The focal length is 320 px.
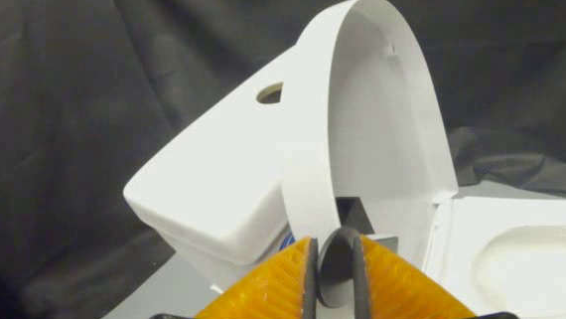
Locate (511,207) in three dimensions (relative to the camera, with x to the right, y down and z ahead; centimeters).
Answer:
(36.9, 10.7, 42.7)

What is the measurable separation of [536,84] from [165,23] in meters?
1.237

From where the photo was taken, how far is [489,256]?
0.414m

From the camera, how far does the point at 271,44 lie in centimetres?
91.2

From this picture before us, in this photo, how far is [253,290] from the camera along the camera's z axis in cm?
10.9

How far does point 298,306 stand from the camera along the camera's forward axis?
0.099 m

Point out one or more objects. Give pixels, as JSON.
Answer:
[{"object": "bowl", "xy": [545, 269]}, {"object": "lid", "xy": [371, 121]}, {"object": "tank", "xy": [212, 179]}]

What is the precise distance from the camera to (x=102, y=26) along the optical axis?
842 millimetres

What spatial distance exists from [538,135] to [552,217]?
67.3cm

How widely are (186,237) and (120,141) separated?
38.33 inches

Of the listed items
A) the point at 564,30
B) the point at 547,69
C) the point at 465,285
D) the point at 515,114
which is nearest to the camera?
the point at 465,285

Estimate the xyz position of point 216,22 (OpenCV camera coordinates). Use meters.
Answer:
(-0.220, -0.469, 0.889)

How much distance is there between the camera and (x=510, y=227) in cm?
40.2

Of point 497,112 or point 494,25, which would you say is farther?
point 497,112

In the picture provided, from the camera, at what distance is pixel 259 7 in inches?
32.85

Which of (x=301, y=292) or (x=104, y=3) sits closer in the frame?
(x=301, y=292)

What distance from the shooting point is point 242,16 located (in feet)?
2.841

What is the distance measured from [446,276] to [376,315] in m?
0.373
